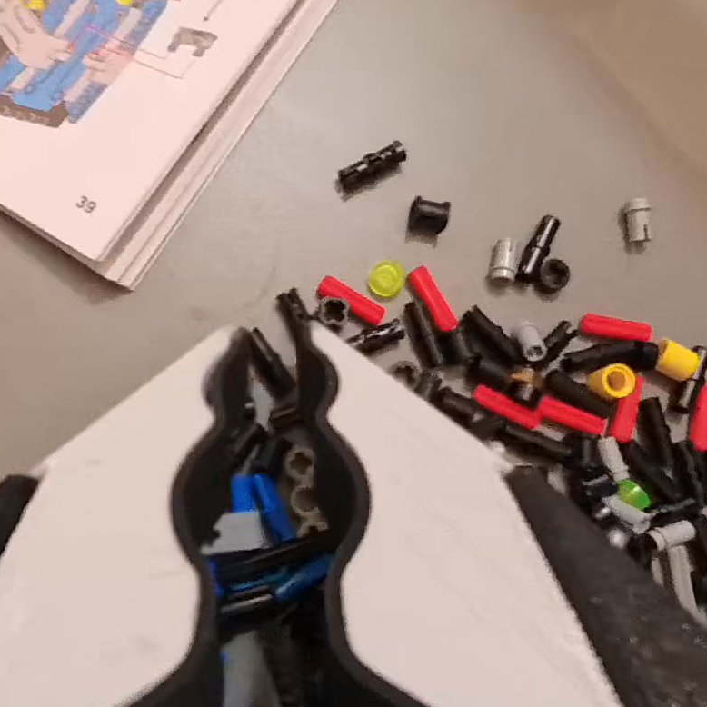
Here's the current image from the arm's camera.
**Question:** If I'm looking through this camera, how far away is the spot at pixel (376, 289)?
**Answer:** 170 millimeters

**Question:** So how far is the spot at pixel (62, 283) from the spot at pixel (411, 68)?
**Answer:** 97 millimeters

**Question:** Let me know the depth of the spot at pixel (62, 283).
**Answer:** 157 millimeters

